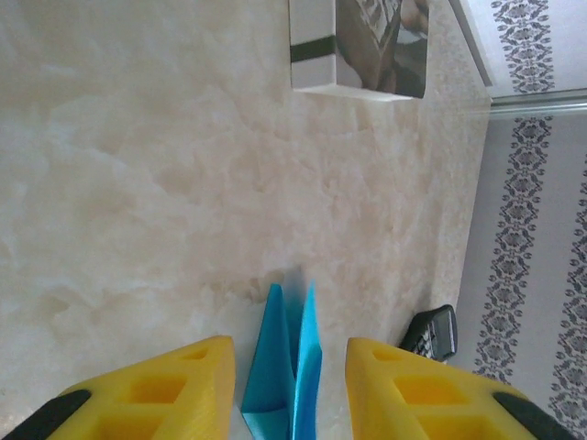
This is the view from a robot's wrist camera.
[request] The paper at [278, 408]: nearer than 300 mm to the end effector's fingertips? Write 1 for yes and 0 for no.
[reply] 1
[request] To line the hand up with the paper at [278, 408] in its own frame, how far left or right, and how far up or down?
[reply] 9 mm to the left / 194 mm down
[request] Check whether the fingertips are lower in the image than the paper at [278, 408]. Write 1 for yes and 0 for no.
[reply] 0
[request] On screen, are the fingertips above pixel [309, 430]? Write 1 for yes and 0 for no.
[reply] 1
